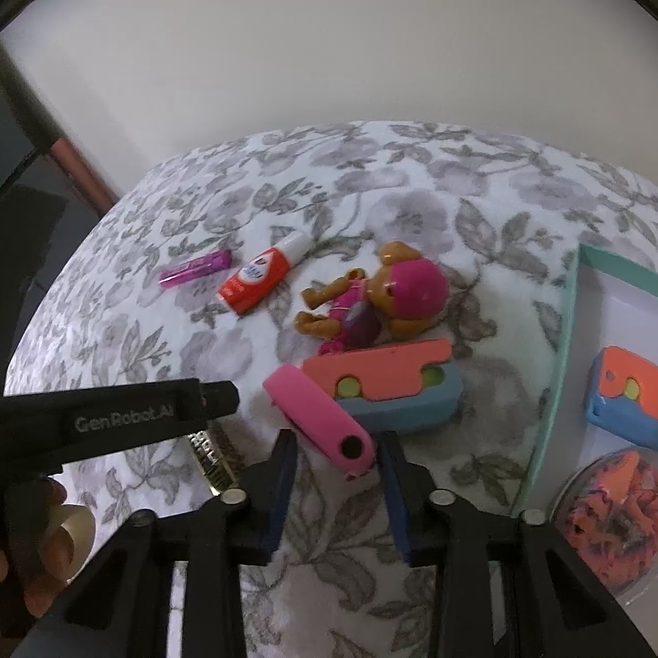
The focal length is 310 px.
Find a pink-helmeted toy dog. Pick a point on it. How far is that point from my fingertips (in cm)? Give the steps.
Where the fingertips would meet: pixel (336, 442), depth ≈ 12.9 cm
Pink-helmeted toy dog: pixel (408, 289), depth ≈ 14.2 cm
Forward = object depth - fingertip depth = 14.2 - 12.9 = 1.3 cm
Right of the fingertips ≈ 3.4 cm
Down from the fingertips ≈ -6.8 cm
Straight-line distance = √(forward² + right² + down²) = √(1.3² + 3.4² + (-6.8)²) = 7.7 cm
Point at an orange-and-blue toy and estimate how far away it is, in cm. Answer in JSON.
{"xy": [408, 387], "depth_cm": 12.7}
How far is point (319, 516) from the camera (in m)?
0.14
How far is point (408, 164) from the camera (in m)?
0.24
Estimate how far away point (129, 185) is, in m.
0.88
